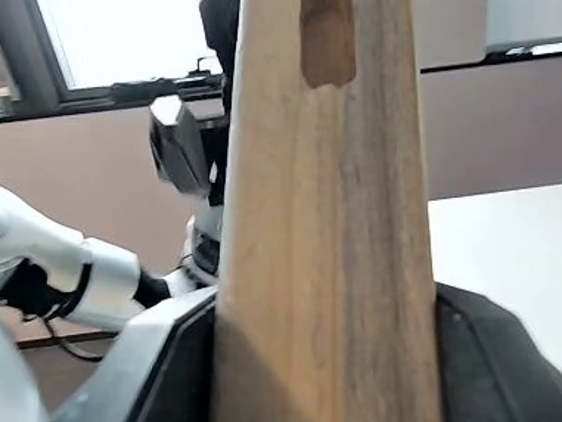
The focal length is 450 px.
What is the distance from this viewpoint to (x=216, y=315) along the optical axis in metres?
0.084

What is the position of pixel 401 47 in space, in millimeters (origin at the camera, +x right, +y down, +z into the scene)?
(26, -35, 100)

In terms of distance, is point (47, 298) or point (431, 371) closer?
point (431, 371)

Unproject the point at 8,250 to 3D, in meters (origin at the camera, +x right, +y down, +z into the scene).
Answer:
(-0.190, 0.030, 0.343)

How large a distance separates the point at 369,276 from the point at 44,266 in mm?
341

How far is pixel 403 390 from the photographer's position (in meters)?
0.070

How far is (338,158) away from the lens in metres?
0.091

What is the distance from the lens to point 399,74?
97mm

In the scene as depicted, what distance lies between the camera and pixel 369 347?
7.4cm

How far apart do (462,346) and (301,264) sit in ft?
0.105

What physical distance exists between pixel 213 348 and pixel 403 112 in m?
0.060

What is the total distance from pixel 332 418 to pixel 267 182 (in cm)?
4.6

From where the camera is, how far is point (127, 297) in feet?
1.267

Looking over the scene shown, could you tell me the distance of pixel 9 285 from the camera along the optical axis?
359mm

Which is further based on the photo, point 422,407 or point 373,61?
point 373,61

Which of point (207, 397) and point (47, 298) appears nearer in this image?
point (207, 397)

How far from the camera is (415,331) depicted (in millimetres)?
74

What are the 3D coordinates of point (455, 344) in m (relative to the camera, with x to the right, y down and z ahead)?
(0.029, 0.022, 0.070)

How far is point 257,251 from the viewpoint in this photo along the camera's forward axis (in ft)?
0.282

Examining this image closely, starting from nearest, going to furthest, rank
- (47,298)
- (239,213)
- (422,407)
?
(422,407)
(239,213)
(47,298)

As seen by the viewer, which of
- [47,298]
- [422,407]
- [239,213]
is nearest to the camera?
[422,407]

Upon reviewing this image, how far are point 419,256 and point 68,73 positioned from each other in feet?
5.329
